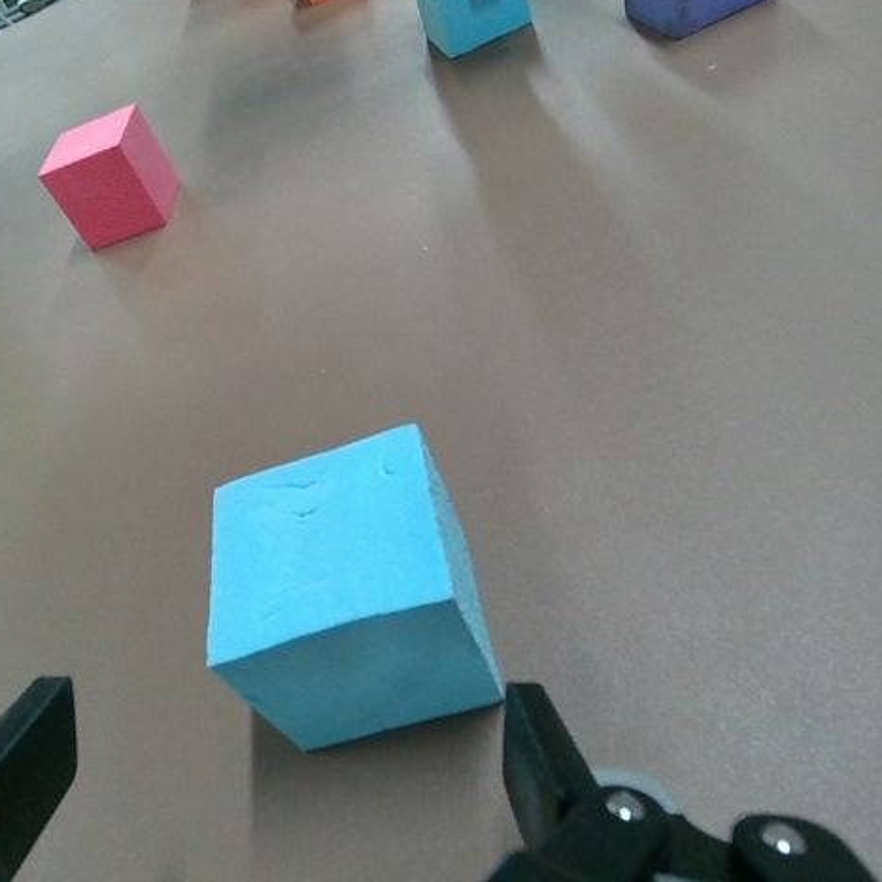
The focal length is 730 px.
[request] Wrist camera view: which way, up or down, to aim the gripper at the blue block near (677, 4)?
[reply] Up
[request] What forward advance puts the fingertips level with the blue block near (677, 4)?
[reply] 25.6cm
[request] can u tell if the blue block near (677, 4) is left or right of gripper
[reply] Right
